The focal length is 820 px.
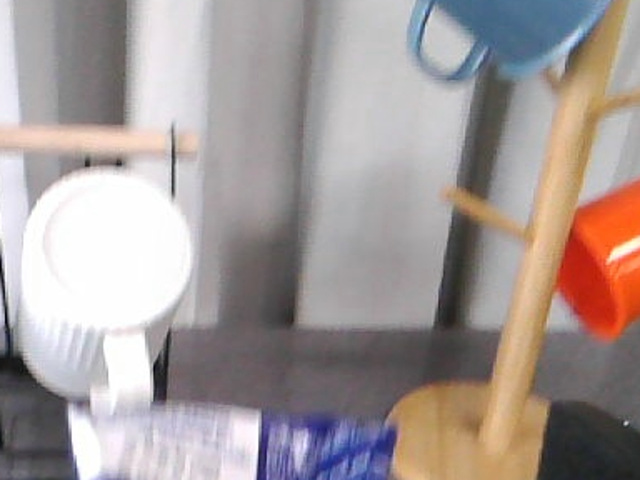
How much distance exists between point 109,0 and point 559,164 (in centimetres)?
31.0

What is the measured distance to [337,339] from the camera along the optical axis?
601 millimetres

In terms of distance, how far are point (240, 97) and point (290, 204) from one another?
91mm

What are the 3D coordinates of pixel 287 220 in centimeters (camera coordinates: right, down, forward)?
(-2.4, -1.4, 59.8)

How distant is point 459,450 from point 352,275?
182 mm

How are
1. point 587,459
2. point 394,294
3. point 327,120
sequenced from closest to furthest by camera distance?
point 587,459, point 327,120, point 394,294

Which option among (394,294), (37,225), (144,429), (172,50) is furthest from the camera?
(394,294)

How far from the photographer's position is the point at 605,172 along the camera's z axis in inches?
23.45

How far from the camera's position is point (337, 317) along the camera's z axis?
63.2 cm

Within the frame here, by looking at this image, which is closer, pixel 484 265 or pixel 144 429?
pixel 144 429

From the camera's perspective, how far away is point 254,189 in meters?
0.574

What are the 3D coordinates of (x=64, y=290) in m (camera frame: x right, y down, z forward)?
(-0.109, 0.022, 0.342)

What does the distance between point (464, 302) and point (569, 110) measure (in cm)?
27.1

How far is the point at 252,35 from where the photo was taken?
1.734ft

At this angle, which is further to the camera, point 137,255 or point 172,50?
point 172,50

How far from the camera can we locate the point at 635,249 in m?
0.437

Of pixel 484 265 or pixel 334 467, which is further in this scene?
pixel 484 265

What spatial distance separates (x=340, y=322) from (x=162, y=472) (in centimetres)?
48.7

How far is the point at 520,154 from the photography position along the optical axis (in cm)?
59.3

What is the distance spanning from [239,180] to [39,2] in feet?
0.564

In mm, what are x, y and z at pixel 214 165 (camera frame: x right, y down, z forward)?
(-73, -51, 558)

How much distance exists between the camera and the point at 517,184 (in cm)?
60.1

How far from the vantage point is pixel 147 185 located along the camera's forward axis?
36.8 centimetres
